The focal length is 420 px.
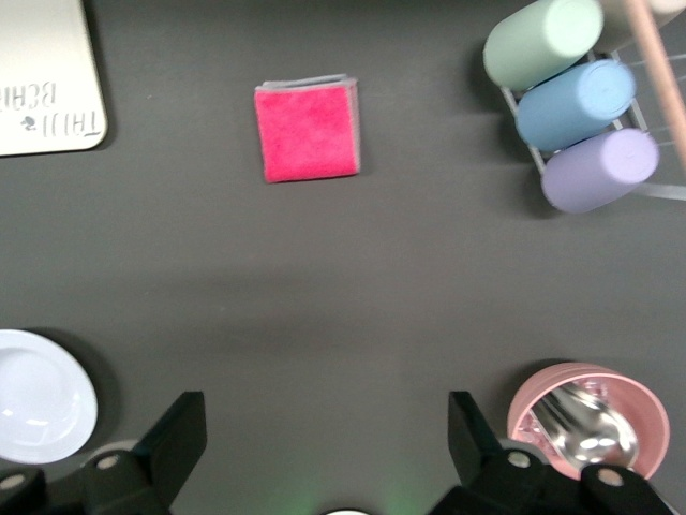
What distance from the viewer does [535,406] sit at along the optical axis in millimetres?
574

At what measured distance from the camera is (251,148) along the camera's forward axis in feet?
1.777

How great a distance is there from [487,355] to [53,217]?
64.7 centimetres

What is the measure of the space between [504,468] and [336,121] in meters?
0.465

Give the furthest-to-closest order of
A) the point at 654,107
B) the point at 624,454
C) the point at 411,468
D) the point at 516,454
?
the point at 411,468 > the point at 624,454 > the point at 654,107 > the point at 516,454

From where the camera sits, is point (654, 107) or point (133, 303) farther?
point (133, 303)

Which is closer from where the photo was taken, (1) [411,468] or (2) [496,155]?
(2) [496,155]

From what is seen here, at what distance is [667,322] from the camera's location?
0.576 meters

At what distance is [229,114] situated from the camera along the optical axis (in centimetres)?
53.2

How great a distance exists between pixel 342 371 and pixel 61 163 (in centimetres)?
48.5

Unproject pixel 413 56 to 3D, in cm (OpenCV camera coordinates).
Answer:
(8.2, -24.8, 50.6)

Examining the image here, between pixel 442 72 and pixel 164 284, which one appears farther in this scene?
pixel 164 284

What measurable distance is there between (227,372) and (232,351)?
0.037m

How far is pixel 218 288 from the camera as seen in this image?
0.591m

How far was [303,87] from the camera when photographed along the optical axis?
50.3 cm

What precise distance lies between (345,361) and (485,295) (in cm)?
22.0

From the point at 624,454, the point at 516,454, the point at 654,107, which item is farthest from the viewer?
the point at 624,454

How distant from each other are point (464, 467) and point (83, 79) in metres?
0.619

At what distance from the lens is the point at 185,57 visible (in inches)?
20.33

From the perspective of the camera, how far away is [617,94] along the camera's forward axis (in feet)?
1.239

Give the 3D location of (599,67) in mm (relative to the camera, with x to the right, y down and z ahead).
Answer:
(230, -174, 373)

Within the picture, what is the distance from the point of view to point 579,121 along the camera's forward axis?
39.7 centimetres

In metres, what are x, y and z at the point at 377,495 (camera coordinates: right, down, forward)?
(0.050, 0.379, 0.661)
